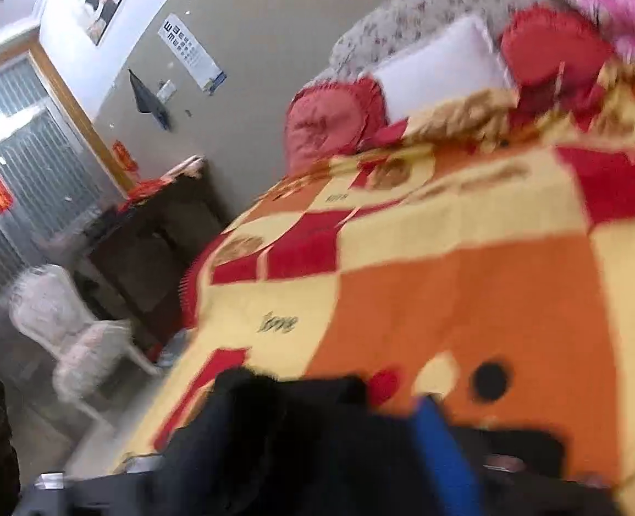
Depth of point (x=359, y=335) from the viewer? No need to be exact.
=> 29 centimeters
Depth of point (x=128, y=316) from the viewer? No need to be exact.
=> 182 centimeters
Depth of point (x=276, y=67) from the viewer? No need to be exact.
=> 134 centimeters
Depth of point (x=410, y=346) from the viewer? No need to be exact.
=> 24 centimeters
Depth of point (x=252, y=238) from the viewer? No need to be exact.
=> 75 centimeters
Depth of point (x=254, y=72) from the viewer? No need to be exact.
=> 140 centimeters
